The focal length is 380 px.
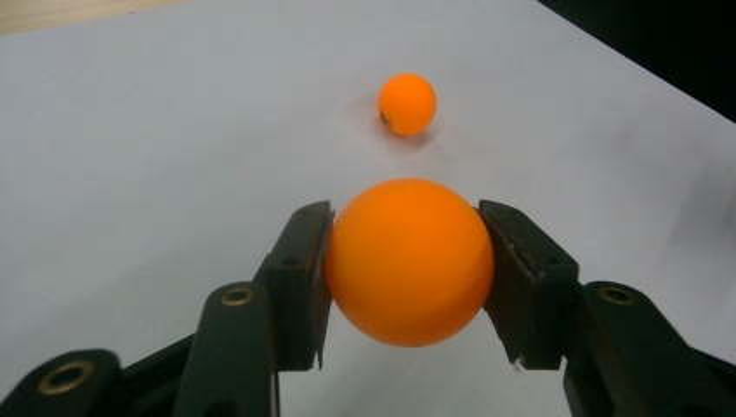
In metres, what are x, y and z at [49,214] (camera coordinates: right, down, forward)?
(-0.157, 0.003, 0.184)

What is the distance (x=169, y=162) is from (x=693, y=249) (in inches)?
13.78

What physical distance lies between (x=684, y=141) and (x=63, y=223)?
18.25 inches

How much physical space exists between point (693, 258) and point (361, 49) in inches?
11.39

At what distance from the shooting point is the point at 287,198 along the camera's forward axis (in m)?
0.22

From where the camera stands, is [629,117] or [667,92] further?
[667,92]

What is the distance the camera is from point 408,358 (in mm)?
180

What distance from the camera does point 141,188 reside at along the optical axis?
0.663ft

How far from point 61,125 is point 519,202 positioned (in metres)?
0.28

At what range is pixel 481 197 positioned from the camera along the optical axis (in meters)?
0.25

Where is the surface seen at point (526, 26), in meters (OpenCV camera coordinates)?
(0.168, -0.193, 0.398)

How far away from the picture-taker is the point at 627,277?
0.773ft

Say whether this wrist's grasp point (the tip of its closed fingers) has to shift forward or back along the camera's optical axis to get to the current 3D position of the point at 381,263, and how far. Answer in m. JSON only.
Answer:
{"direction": "back", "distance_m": 0.045}

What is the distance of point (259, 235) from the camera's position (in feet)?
0.66

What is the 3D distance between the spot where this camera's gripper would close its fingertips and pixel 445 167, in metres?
0.15

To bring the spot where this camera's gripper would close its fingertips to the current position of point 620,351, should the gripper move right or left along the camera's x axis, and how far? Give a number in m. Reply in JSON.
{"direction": "right", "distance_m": 0.025}

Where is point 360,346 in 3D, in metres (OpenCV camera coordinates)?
(-0.004, 0.065, 0.179)

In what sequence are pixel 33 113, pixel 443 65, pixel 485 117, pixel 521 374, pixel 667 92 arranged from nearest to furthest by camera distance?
pixel 521 374
pixel 33 113
pixel 485 117
pixel 443 65
pixel 667 92

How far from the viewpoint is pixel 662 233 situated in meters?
0.27

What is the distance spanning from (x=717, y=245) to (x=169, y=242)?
36.0 centimetres

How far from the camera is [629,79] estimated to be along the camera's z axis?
379 millimetres

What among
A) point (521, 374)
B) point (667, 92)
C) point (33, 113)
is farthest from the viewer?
point (667, 92)

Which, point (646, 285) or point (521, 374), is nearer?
point (521, 374)

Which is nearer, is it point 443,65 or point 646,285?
point 646,285

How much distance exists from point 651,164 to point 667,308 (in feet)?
0.44

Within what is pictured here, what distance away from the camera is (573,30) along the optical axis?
16.41 inches

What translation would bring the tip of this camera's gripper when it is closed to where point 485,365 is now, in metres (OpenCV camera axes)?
(0.048, 0.070, 0.072)
